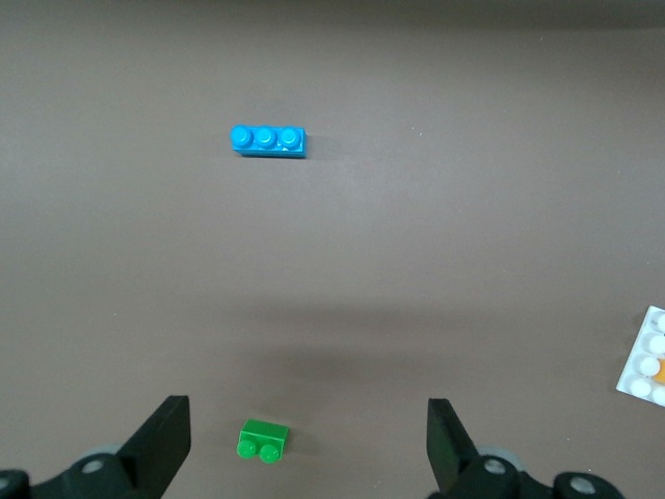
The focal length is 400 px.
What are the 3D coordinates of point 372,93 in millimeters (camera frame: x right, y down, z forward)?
(51, -221, 553)

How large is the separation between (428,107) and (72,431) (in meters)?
0.707

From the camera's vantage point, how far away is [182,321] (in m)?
0.584

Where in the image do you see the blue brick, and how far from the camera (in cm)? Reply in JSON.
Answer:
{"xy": [268, 140], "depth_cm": 51.2}

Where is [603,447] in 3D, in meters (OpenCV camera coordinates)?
(0.382, 0.276, 0.570)

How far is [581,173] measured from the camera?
54.8cm

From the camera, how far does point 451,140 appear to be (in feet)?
1.811

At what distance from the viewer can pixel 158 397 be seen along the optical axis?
23.36 inches

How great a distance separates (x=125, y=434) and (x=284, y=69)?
58.2 cm

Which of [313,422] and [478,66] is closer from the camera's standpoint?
[478,66]

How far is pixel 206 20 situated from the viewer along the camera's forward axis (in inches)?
21.86

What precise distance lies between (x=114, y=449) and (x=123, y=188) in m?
0.390

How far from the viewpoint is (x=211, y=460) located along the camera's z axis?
0.596m

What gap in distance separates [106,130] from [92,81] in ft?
0.232

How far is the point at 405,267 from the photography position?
56.6 centimetres

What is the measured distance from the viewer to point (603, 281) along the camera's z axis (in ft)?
1.825
